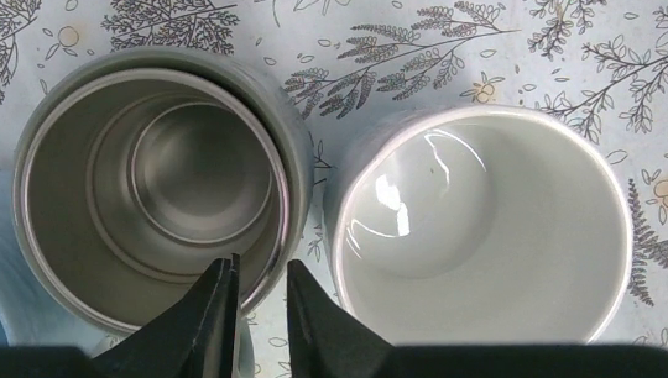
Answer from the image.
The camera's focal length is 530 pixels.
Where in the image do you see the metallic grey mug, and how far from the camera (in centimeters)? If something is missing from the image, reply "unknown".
(155, 159), 21.1 centimeters
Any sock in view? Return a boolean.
false
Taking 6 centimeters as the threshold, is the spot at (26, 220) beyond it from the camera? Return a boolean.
true
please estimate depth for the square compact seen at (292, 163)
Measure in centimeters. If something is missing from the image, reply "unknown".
unknown
